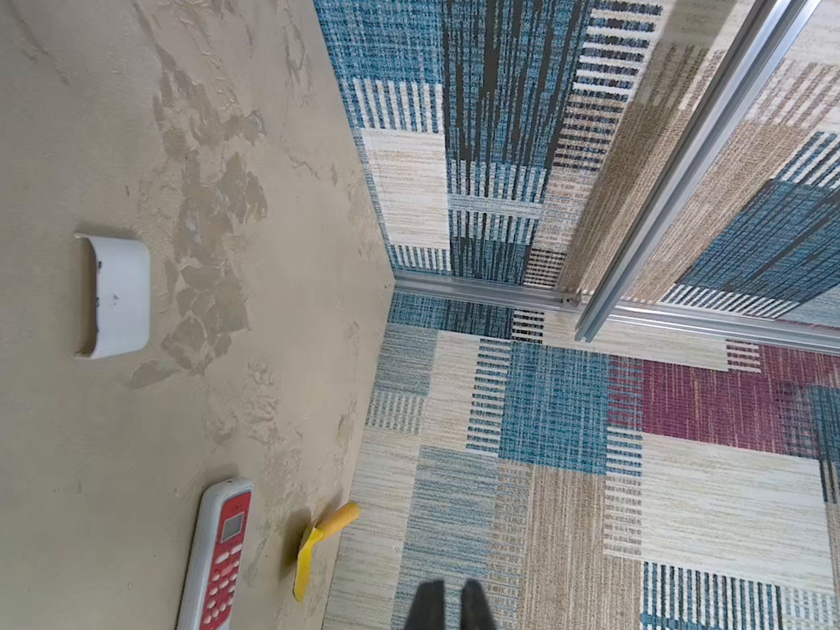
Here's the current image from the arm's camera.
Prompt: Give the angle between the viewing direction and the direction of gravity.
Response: ~81 deg

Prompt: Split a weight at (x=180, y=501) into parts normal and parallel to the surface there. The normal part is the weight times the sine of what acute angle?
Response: ~90 deg

